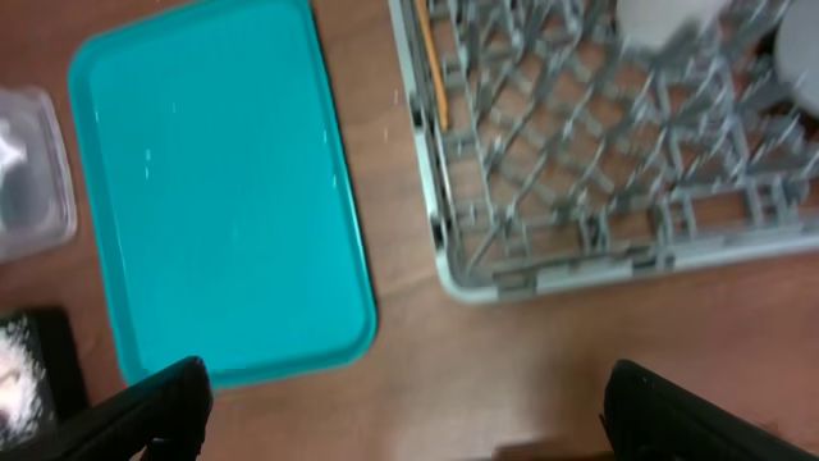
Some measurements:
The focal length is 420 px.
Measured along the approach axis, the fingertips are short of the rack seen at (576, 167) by 304 millimeters.
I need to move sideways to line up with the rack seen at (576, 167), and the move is 157 millimeters right.
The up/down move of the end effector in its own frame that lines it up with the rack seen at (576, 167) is 37 millimeters down.
